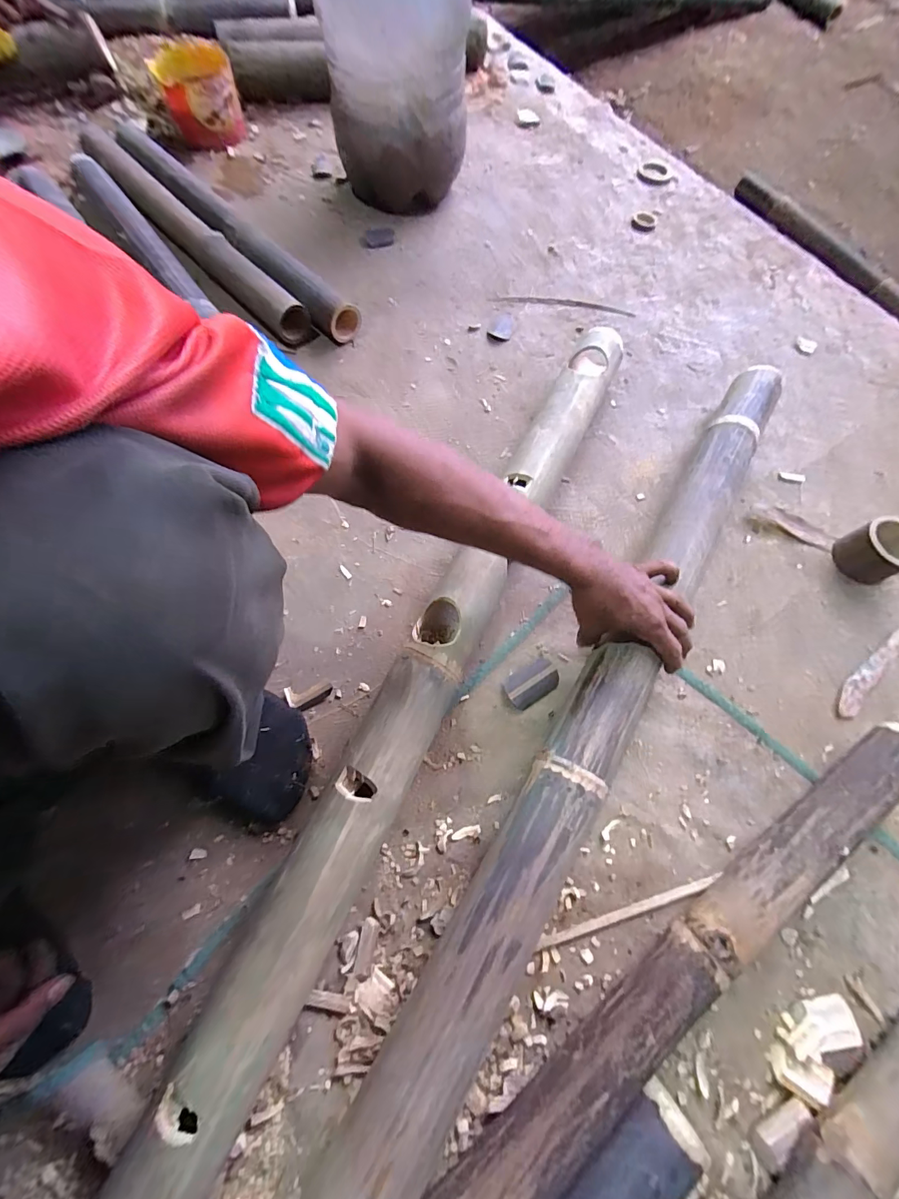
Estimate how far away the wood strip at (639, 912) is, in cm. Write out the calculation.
Edges: (536, 946), (714, 882)
Actual size ≈ 19.2 cm
Apparent size = √((714 - 536)² + (946 - 882)²) = 189 px
Focal length ≈ 430 px
Distance = focal length × actual size / apparent size = 430 × 19.2 / 189 = 43.7 cm
